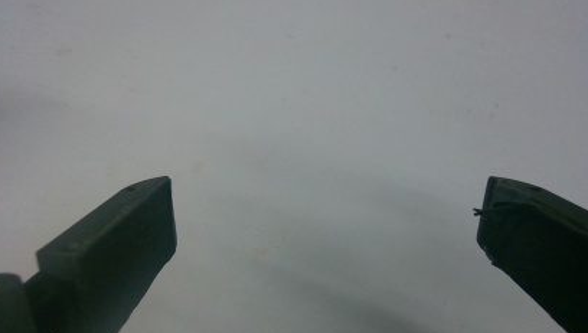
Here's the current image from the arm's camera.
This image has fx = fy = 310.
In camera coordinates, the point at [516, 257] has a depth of 0.077 meters.
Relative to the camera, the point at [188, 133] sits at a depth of 0.180 meters.
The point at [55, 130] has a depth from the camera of 0.186 meters.
